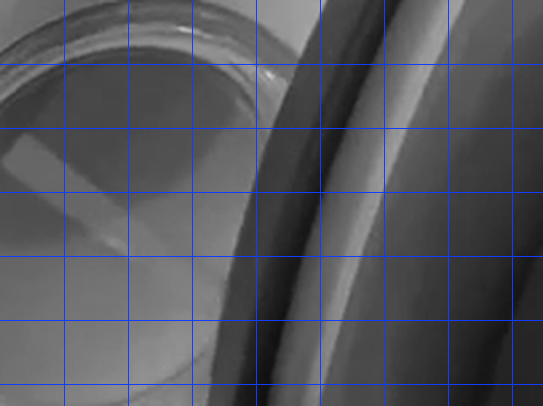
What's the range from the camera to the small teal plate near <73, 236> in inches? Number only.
10.1
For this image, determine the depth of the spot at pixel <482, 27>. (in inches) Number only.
4.8
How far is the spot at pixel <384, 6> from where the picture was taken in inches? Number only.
3.6
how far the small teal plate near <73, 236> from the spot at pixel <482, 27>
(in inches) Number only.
6.4
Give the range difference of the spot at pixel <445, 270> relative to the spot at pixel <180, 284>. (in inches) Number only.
-6.5
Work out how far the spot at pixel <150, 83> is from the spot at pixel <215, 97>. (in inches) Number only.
0.9
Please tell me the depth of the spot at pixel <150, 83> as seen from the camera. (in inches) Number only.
10.0
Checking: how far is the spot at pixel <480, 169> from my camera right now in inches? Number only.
5.0
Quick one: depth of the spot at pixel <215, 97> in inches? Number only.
10.6
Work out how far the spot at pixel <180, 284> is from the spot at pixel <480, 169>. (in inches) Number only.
6.9
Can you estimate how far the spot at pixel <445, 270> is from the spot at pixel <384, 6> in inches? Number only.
1.8
